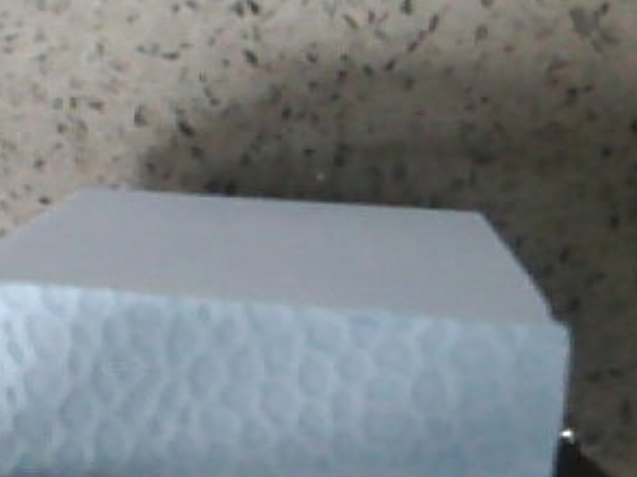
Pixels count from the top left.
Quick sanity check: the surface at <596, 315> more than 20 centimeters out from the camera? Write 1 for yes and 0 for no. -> 0
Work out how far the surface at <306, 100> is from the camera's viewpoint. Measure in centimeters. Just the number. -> 16
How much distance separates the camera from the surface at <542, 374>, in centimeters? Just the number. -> 10
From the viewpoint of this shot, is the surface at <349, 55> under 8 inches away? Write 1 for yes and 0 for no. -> 1
